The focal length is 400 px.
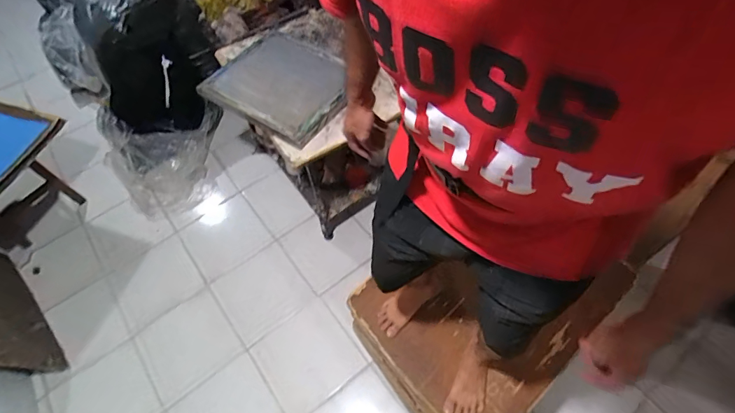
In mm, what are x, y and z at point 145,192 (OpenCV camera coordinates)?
(-1281, -79, 2298)

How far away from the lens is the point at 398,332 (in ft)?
4.10

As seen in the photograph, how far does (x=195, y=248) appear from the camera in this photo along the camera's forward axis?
7.068 feet

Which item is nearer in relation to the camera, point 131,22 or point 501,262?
point 501,262

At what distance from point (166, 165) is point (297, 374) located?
1.48 m

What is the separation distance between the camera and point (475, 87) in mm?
281

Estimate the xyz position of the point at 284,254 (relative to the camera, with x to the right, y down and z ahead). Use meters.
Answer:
(-0.432, 0.250, 2.077)

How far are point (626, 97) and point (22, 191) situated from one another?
2793 mm

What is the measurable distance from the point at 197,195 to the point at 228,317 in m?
0.82

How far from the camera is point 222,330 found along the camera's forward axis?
193.9 centimetres

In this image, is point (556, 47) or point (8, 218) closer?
point (556, 47)

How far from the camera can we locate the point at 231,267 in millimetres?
2050

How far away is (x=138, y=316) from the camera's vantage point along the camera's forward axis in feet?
6.37

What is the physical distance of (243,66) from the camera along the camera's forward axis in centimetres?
170.2

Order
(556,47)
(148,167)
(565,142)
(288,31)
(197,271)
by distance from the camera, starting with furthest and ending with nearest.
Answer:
(148,167)
(197,271)
(288,31)
(565,142)
(556,47)

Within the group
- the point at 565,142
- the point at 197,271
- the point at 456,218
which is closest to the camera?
the point at 565,142

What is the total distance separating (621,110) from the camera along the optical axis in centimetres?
22.0

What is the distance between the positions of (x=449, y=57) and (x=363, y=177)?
1.81m

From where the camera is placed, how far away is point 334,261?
6.618ft

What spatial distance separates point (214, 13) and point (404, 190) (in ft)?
5.72

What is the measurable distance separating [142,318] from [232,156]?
40.33 inches

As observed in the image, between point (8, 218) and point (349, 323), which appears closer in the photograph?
point (349, 323)

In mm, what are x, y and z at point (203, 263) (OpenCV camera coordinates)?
(-863, 300, 2095)
